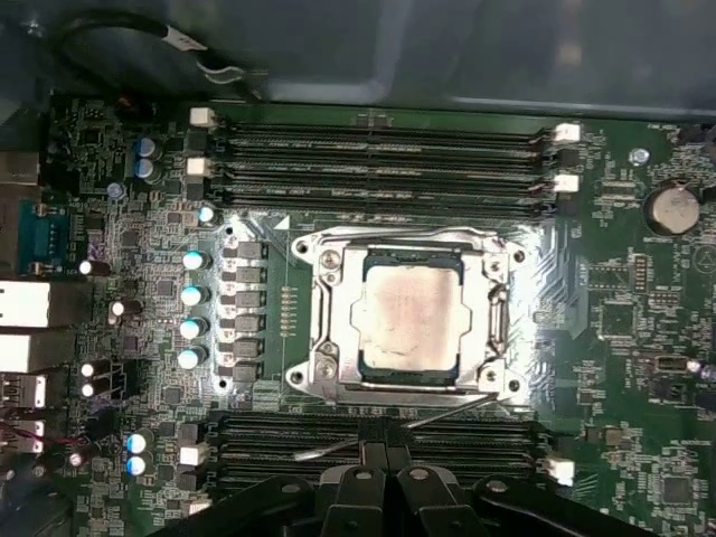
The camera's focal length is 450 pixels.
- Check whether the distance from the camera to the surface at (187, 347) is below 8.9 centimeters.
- No.
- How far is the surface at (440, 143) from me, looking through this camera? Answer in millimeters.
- 194 millimeters.
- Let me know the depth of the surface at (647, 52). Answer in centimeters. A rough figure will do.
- 15 centimeters.
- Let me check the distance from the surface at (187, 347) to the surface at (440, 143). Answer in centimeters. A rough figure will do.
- 14 centimeters.
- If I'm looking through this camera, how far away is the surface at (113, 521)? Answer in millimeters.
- 192 millimeters.
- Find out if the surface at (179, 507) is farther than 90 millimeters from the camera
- Yes.
